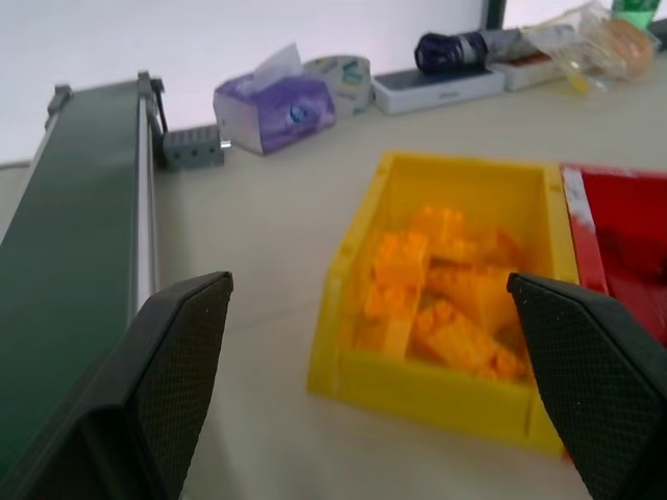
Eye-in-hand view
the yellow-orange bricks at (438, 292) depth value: 0.259m
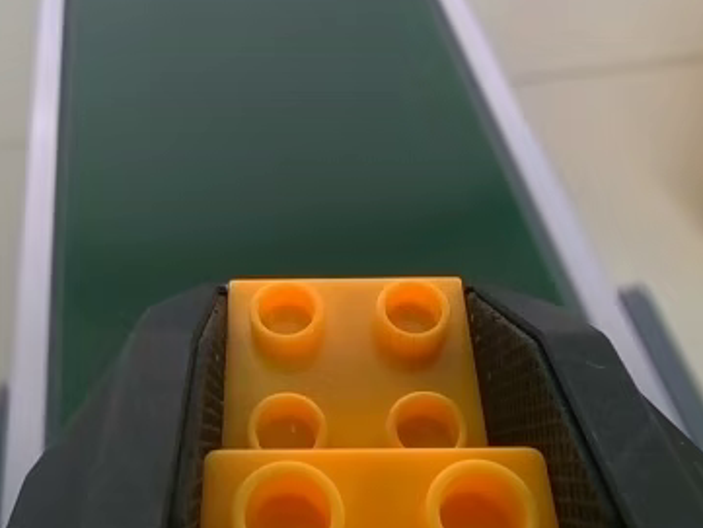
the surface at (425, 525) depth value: 0.068m
